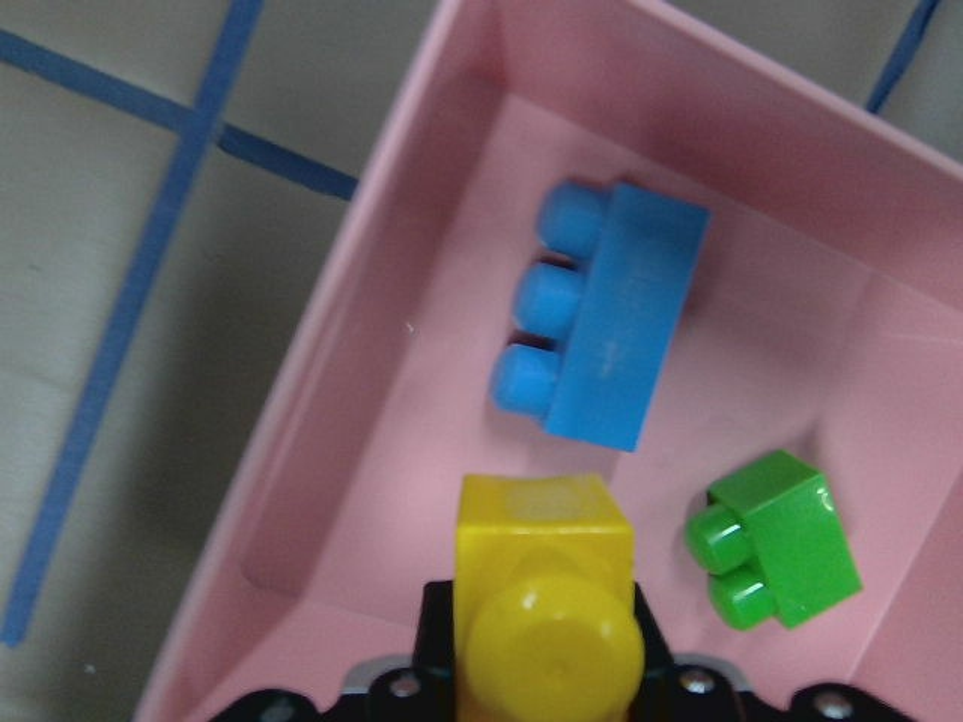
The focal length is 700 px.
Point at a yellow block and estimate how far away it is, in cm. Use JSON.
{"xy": [549, 650], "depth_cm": 10.8}
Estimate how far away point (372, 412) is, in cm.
27.9
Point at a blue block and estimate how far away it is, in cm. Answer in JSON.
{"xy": [607, 312], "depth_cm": 25.5}
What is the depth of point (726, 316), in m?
0.298
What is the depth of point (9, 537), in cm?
26.7
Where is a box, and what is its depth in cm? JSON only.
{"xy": [817, 349], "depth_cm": 30.9}
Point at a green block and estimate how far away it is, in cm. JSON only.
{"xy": [771, 545], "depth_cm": 28.8}
